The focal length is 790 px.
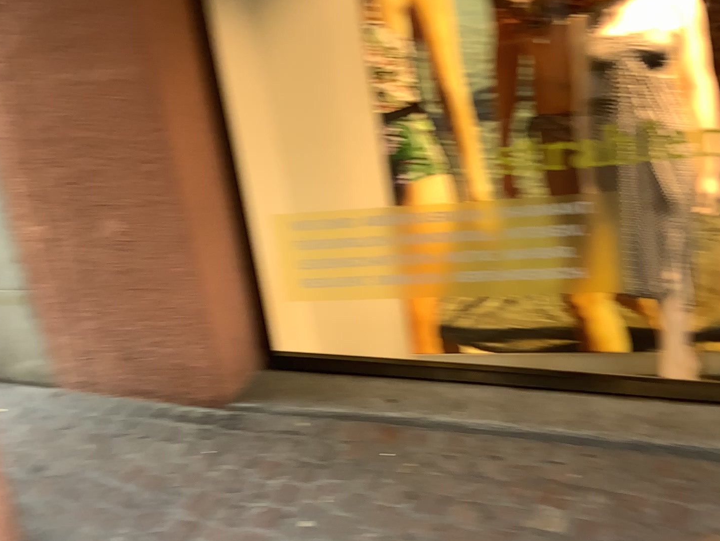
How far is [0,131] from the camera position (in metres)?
2.55

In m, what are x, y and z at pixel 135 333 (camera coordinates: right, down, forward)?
(-0.76, 0.21, 2.72)

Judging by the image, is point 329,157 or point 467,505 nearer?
point 467,505

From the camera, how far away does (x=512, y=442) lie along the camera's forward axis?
244 cm

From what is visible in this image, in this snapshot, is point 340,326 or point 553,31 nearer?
point 553,31

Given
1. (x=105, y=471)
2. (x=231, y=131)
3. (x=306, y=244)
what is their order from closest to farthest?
(x=105, y=471), (x=306, y=244), (x=231, y=131)

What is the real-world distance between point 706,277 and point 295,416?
1.67 meters

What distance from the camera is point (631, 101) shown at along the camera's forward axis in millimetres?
2602

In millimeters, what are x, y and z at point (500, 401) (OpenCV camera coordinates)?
(459, 424, 2580)

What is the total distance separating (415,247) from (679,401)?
3.14ft

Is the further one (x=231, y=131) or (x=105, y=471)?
(x=231, y=131)

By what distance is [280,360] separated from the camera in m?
3.03

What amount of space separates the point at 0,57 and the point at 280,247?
1061 millimetres

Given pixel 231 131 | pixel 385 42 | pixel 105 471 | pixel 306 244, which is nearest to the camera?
pixel 105 471

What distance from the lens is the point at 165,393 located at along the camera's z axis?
2.79m

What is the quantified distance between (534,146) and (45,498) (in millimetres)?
2069

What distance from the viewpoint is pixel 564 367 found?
295 cm

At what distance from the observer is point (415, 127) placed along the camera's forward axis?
3199mm

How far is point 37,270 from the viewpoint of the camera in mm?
2737

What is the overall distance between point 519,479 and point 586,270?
0.84 metres

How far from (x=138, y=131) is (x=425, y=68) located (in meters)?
1.20

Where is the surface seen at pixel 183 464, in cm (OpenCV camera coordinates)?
(-54, 59, 248)

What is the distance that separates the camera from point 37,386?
296 centimetres
